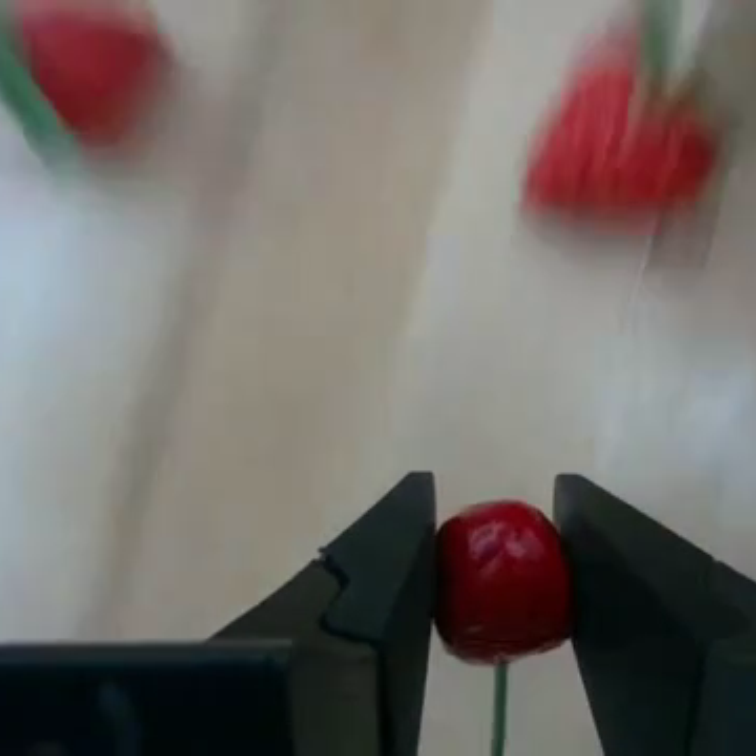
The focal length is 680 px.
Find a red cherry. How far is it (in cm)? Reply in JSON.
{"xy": [502, 578], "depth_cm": 8.7}
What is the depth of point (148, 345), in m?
0.148
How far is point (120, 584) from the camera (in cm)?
14.4
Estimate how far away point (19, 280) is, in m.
0.153
